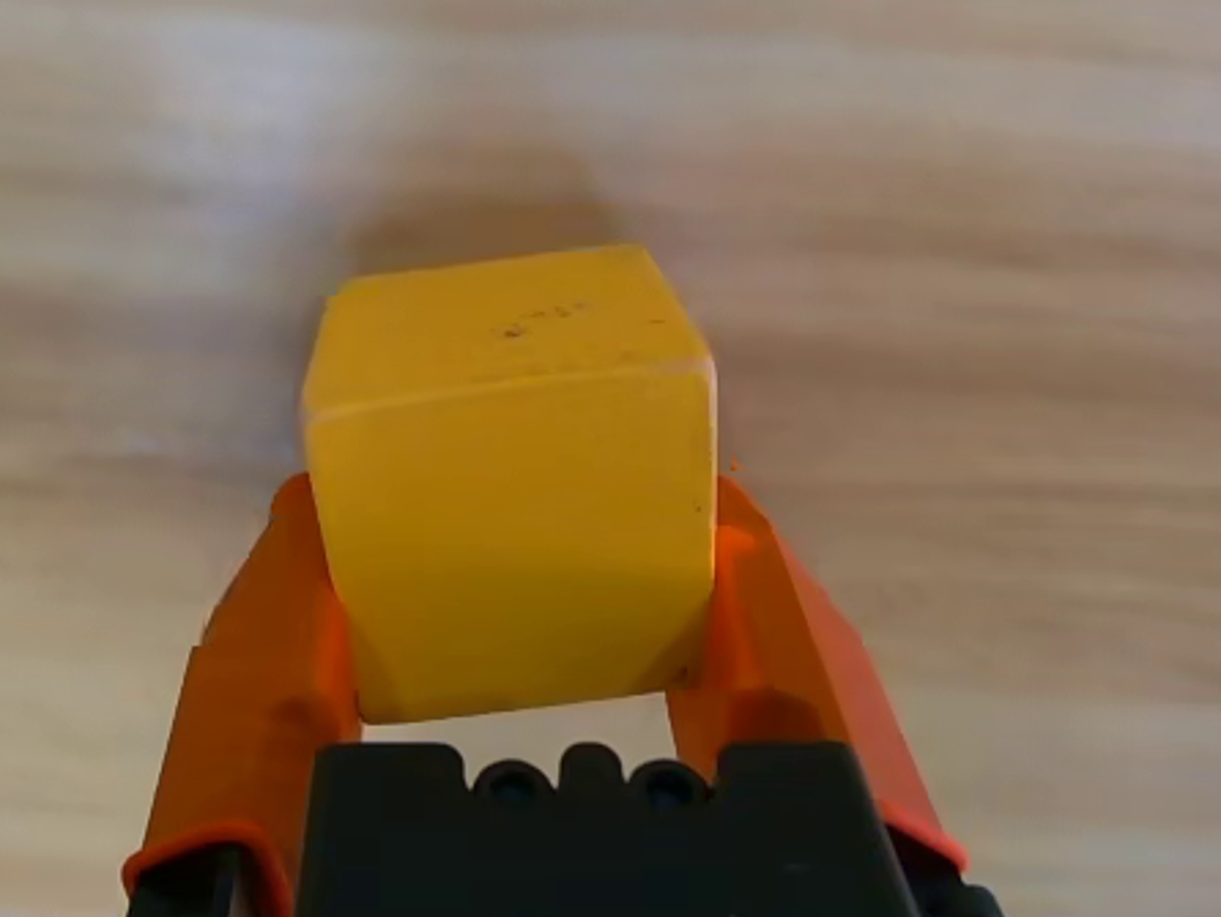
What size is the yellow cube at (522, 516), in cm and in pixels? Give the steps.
Real size ≈ 5.4 cm
Edges: (491, 264), (546, 704)
Apparent size = √((546 − 491)² + (704 − 264)²) = 443 px
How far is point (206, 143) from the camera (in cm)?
14.2
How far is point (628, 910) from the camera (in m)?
0.070
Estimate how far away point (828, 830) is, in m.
0.075
